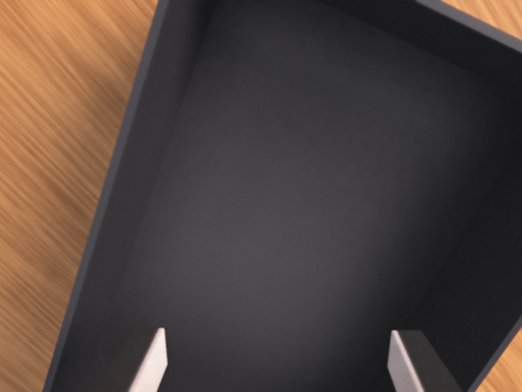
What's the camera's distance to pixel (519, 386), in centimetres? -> 18.9 cm
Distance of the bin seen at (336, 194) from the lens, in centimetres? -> 16.2 cm
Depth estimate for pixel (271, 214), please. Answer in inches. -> 6.5 in
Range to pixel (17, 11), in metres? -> 0.152 m
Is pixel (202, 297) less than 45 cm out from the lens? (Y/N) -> Y
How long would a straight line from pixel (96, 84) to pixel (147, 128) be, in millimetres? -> 51 mm
